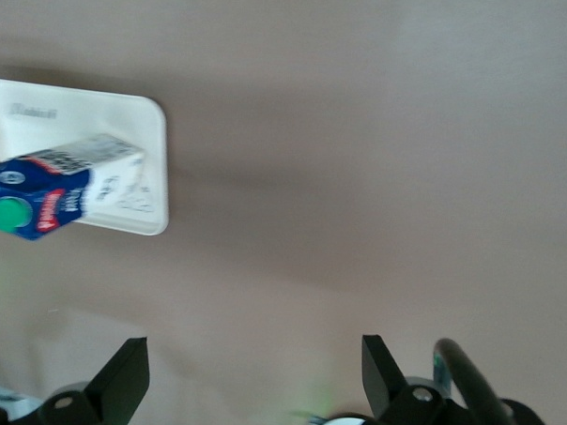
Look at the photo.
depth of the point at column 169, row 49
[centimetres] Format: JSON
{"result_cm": 48.2}
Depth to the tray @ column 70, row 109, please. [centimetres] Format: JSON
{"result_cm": 53.7}
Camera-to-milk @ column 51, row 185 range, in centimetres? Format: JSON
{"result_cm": 38.9}
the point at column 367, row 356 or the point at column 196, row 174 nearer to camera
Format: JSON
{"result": "point at column 367, row 356"}
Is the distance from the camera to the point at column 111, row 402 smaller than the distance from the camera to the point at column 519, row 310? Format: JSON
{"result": true}
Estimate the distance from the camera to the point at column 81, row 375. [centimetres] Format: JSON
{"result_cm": 77.6}
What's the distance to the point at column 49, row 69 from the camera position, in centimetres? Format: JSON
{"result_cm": 52.8}
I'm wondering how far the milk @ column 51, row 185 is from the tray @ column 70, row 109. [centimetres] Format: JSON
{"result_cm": 20.5}
